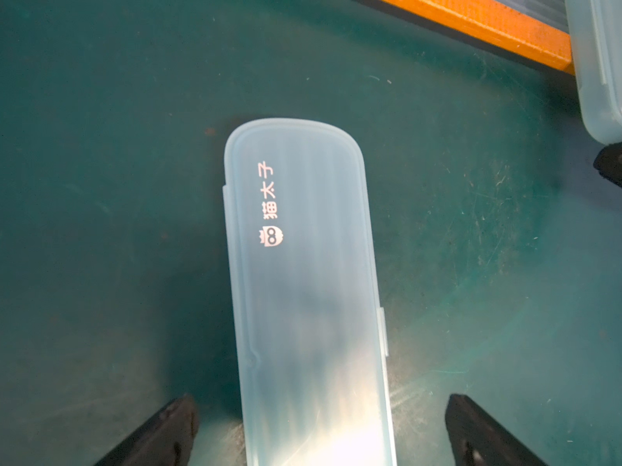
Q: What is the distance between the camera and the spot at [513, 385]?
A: About 0.172 m
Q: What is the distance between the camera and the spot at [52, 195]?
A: About 0.116 m
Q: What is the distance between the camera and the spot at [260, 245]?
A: About 0.124 m
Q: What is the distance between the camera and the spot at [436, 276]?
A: About 0.164 m
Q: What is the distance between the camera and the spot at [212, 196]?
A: About 0.133 m
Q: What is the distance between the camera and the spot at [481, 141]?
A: About 0.186 m
